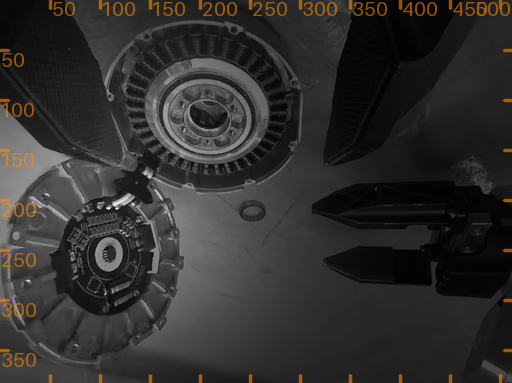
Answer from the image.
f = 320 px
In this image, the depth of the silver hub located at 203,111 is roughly 6.5 inches.
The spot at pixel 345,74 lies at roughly 3.2 inches from the camera.
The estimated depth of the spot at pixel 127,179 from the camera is 6.3 inches.
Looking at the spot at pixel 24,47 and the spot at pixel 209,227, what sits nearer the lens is the spot at pixel 24,47.
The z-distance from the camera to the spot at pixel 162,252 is 7.1 inches.
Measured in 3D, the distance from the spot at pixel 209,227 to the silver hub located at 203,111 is 4.9 inches.
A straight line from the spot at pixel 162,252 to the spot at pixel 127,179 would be 1.9 inches long.
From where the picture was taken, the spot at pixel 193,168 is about 7.3 inches away.
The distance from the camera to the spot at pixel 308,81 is 7.0 inches.
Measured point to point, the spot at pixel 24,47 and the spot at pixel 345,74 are 2.8 inches apart.
